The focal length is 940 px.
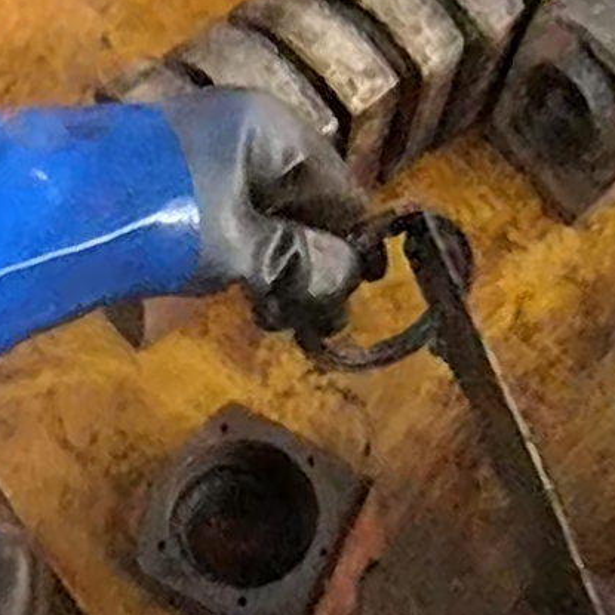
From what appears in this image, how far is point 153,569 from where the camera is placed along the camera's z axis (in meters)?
0.707

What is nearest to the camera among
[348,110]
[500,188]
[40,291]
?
[40,291]

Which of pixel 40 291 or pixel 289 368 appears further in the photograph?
pixel 289 368

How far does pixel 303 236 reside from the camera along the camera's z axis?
1.214 feet

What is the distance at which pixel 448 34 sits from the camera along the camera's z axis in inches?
34.74

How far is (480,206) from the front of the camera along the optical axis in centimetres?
101.6

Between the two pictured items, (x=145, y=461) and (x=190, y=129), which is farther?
(x=145, y=461)

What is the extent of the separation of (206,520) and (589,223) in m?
0.518

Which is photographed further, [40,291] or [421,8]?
[421,8]

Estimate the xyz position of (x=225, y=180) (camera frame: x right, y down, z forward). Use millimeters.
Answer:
(-30, -46, 342)

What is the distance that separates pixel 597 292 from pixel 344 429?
0.313 meters

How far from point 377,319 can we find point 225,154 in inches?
23.36

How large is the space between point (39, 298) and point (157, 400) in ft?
1.824

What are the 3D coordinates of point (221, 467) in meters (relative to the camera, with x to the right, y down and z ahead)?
(-0.074, 0.138, 0.804)

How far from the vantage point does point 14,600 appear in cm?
72.7

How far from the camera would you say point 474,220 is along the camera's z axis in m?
1.011

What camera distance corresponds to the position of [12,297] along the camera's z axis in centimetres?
31.2

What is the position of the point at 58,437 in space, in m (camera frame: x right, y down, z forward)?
(-0.228, 0.119, 0.848)

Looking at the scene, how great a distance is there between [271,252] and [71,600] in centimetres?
53.2

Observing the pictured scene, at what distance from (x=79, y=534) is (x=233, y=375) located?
0.207 metres

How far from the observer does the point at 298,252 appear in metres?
0.370

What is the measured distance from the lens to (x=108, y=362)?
0.884 m

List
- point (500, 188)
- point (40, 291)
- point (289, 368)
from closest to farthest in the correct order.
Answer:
point (40, 291), point (289, 368), point (500, 188)
